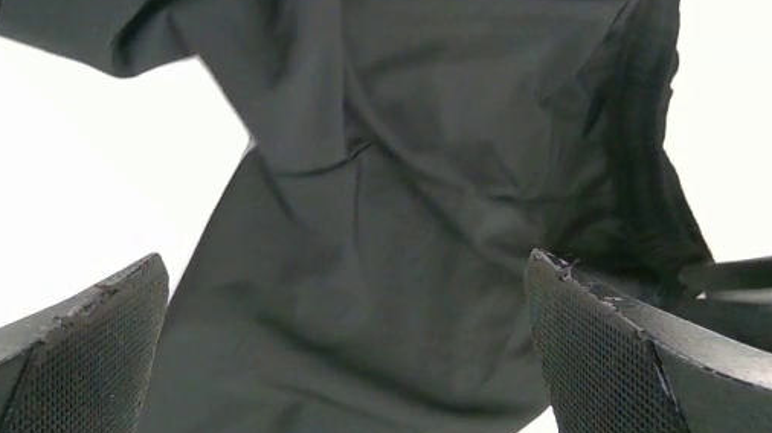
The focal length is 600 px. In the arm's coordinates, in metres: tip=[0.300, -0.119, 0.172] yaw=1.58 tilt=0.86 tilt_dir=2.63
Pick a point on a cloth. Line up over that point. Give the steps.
Cloth: pixel (429, 5)
Where the gripper would land: (174, 180)
Offset right in the image ≈ 0.152 m
Offset up in the image ≈ 0.092 m
Image right, in the arm's axes = (cos(yaw), sin(yaw)) = (cos(1.58), sin(1.58)) = (-0.009, 1.000)
Image up, in the arm's axes = (-sin(yaw), cos(yaw)) = (-1.000, -0.009)
Move = offset right · image right + offset up · image up = 0.152 · (-0.009, 1.000) + 0.092 · (-1.000, -0.009) = (-0.093, 0.151) m
New position = tip + move = (0.300, -0.119) + (-0.093, 0.151) = (0.207, 0.032) m
Length of the move = √((-0.093)² + 0.151²) = 0.177 m
Lined up before moving (within 0.02 m)? 0.177 ≥ 0.02, so no
